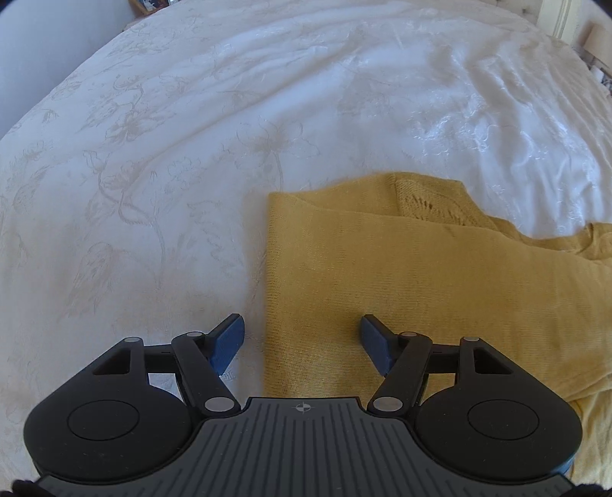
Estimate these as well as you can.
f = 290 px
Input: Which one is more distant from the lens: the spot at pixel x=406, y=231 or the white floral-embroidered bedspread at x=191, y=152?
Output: The white floral-embroidered bedspread at x=191, y=152 is farther.
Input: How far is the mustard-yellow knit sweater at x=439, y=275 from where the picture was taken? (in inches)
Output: I'd estimate 6.1 in.
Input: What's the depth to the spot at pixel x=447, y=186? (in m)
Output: Around 0.180 m.
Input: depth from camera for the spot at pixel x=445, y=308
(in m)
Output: Depth: 0.147 m.
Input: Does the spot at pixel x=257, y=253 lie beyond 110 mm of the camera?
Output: Yep.
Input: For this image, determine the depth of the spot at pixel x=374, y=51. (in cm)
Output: 30.9 cm, roughly.
